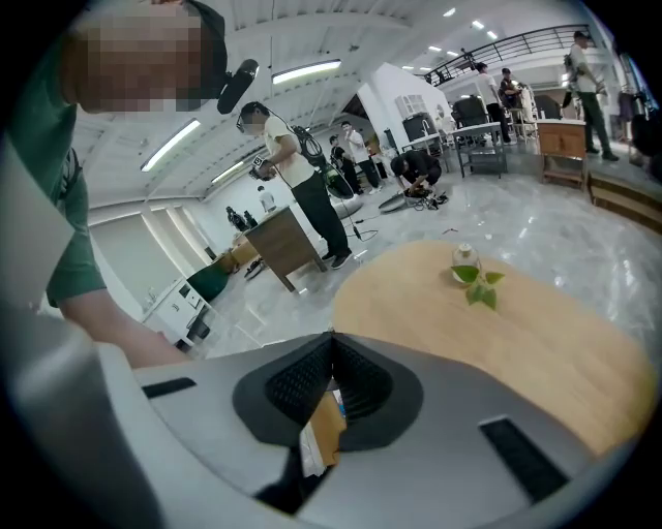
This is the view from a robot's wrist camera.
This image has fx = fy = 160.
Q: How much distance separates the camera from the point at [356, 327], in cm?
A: 41.1 centimeters
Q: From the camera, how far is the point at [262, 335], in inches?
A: 50.1 inches
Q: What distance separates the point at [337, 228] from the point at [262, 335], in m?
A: 1.245 meters
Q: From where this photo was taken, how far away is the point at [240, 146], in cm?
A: 353.1 centimeters
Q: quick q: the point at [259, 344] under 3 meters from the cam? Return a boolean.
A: true
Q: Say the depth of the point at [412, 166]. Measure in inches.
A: 76.2 inches
